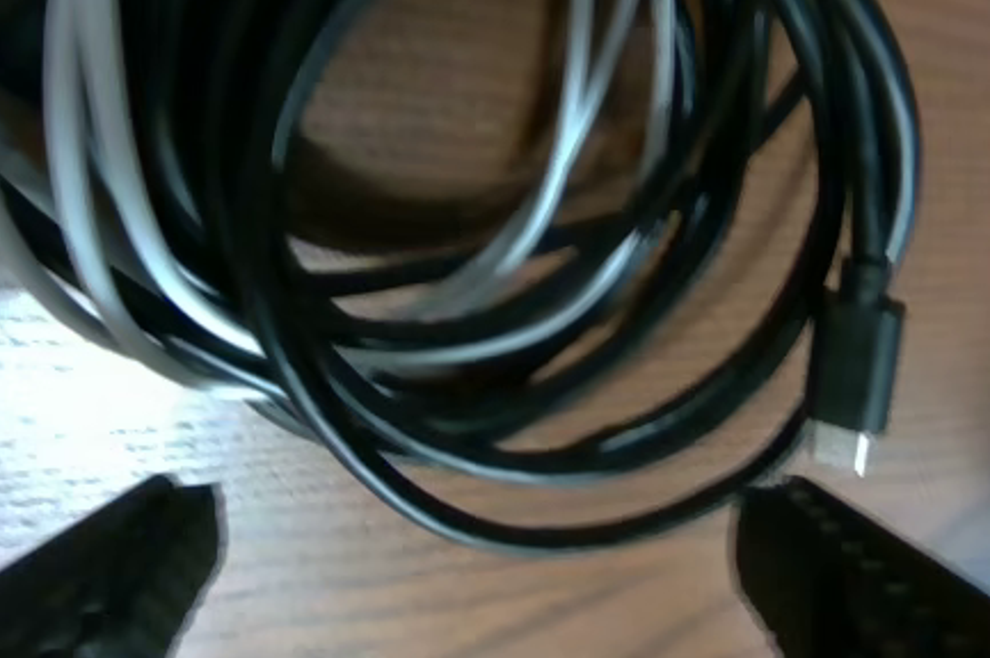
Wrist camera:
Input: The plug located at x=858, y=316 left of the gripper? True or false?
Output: false
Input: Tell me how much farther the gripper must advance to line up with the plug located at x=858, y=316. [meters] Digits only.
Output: 0.022
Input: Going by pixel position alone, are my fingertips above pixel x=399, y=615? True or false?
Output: true
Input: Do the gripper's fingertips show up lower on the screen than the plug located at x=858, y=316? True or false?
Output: true
